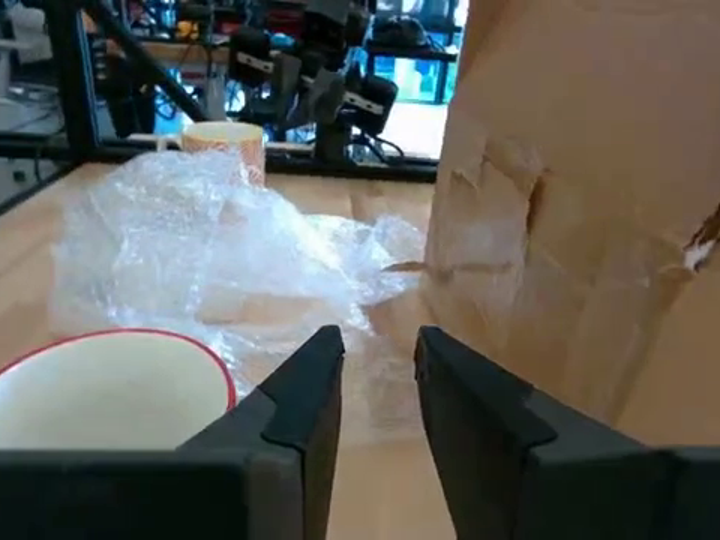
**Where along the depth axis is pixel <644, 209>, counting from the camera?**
roughly 6.5in

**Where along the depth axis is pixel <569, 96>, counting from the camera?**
roughly 8.0in

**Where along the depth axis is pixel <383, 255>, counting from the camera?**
roughly 18.1in

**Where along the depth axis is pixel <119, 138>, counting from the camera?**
roughly 27.6in

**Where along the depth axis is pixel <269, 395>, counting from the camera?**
roughly 2.8in

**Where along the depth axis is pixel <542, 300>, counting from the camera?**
roughly 9.0in

